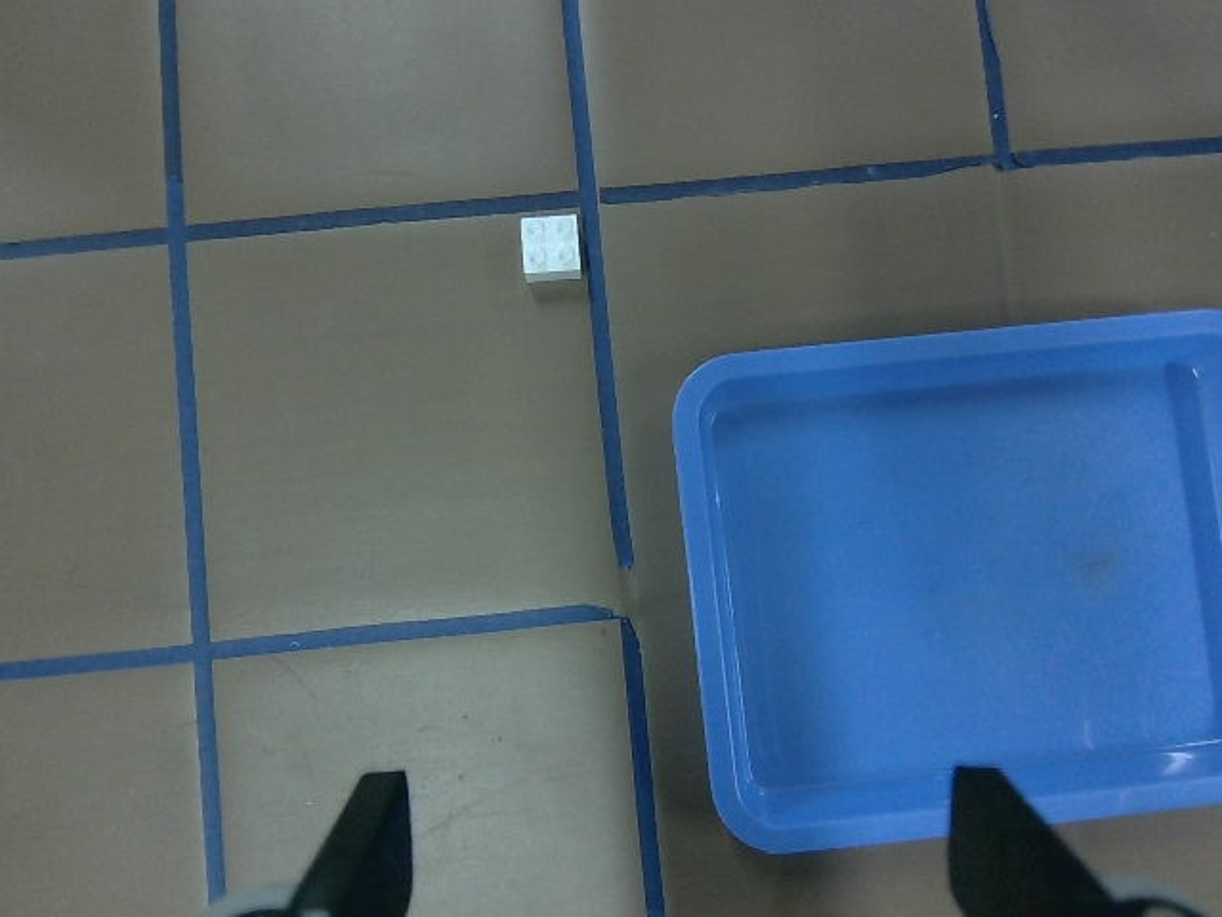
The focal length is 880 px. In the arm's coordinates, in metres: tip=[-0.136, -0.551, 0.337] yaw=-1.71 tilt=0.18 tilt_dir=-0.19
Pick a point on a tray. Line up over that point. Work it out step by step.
Tray: pixel (951, 535)
Spot straight below the gripper: (634, 608)
Error right in the image ~ 0.183 m
Error up in the image ~ 0.040 m
Image right, in the arm's axes = (cos(yaw), sin(yaw)) = (cos(-1.71), sin(-1.71)) = (-0.139, -0.990)
Image up, in the arm's axes = (-sin(yaw), cos(yaw)) = (0.990, -0.139)
Move = error right * image right + error up * image up = 0.183 * (-0.139, -0.990) + 0.040 * (0.990, -0.139) = (0.014, -0.187) m
New position = tip + move = (-0.136, -0.551) + (0.014, -0.187) = (-0.122, -0.738) m
Length of the move = sqrt(0.014**2 + (-0.187)**2) = 0.188 m
Lined up to begin with (within 0.02 m)? 0.188 >= 0.02, so no
